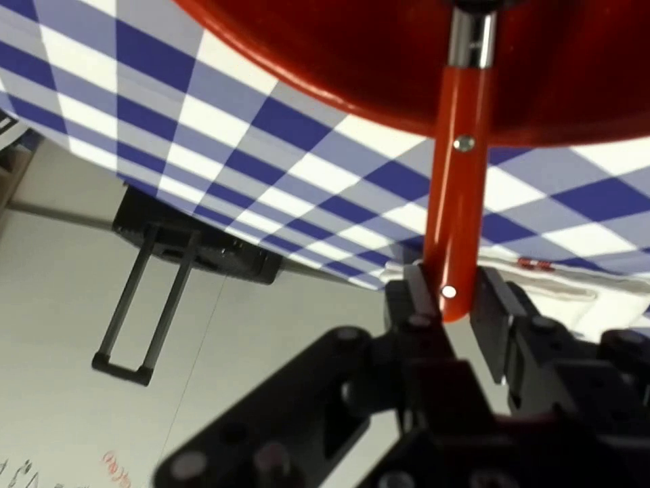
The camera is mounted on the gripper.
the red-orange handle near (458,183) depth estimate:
146 mm
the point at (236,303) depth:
1486 mm
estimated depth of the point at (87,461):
1465 mm
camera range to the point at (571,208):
277 mm
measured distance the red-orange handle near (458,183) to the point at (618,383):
71 mm
